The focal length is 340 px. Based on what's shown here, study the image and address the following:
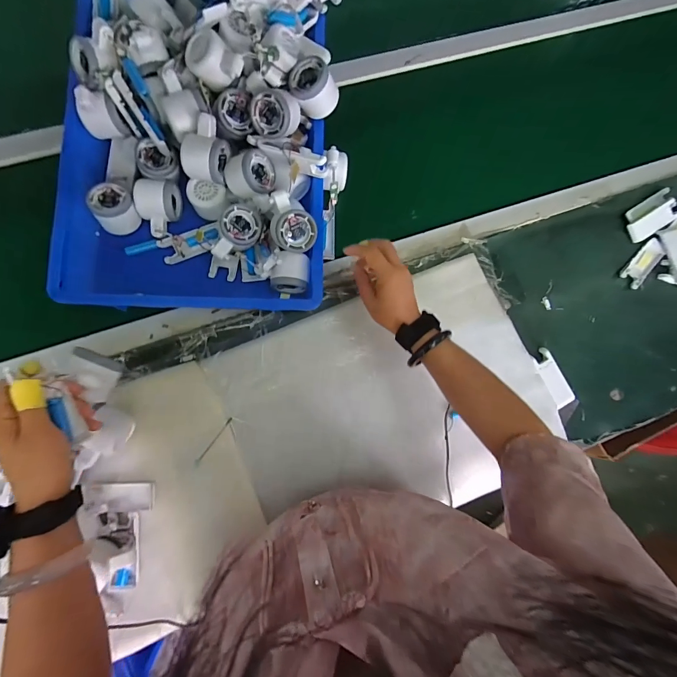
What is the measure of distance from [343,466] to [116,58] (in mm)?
675

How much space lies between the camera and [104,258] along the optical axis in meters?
0.519

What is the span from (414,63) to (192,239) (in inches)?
20.57

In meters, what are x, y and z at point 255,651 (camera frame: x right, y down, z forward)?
(-0.059, 0.222, 0.244)

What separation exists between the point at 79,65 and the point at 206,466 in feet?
1.956

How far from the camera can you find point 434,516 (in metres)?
0.291

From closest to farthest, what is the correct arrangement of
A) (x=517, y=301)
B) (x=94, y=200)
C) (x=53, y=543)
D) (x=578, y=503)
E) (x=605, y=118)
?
(x=578, y=503) < (x=53, y=543) < (x=94, y=200) < (x=517, y=301) < (x=605, y=118)

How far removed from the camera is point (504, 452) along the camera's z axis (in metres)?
0.386

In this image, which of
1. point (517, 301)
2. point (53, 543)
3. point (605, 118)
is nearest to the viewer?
point (53, 543)

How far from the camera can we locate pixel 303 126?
541mm

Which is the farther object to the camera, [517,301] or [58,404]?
[517,301]

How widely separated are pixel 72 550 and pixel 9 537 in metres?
0.057

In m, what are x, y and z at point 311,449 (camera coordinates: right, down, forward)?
(-0.044, 0.181, 0.561)

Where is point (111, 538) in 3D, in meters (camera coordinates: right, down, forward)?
(-0.310, 0.273, 0.470)

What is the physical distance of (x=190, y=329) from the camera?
1.795 ft

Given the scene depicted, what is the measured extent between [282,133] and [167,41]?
0.745ft

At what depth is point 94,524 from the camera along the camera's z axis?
46.8 centimetres

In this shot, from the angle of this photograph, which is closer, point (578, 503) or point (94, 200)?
point (578, 503)

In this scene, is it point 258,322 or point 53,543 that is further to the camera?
point 258,322

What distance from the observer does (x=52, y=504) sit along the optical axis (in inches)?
12.88

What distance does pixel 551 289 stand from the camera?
2.007 feet

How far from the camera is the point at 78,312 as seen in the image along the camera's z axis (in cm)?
65.3

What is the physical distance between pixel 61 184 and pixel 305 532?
54.4 centimetres
